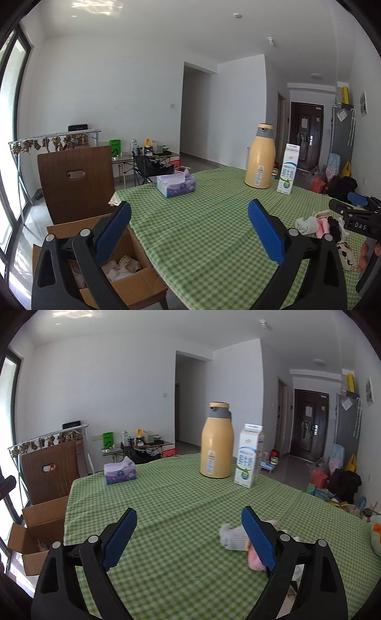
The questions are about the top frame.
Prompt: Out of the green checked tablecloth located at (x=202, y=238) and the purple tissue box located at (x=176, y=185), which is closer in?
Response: Between the green checked tablecloth located at (x=202, y=238) and the purple tissue box located at (x=176, y=185), the one more in the foreground is the green checked tablecloth.

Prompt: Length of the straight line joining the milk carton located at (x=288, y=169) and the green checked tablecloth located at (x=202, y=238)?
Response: The real-world distance between the milk carton located at (x=288, y=169) and the green checked tablecloth located at (x=202, y=238) is approximately 0.510 m.

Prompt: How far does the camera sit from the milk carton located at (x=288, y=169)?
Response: Seen from the camera, the milk carton located at (x=288, y=169) lies at a depth of 0.565 m.

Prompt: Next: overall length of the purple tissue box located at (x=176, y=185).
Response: At full length, the purple tissue box located at (x=176, y=185) measures close to 0.164 m.

